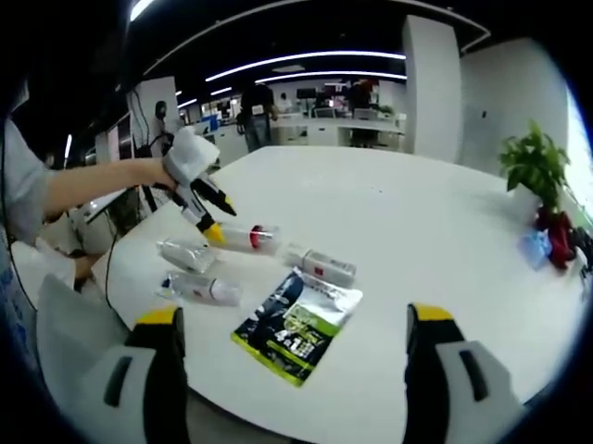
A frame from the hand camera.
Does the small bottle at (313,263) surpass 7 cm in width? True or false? False
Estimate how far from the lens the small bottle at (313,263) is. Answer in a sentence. In this image, the depth of the small bottle at (313,263) is roughly 29.3 cm.
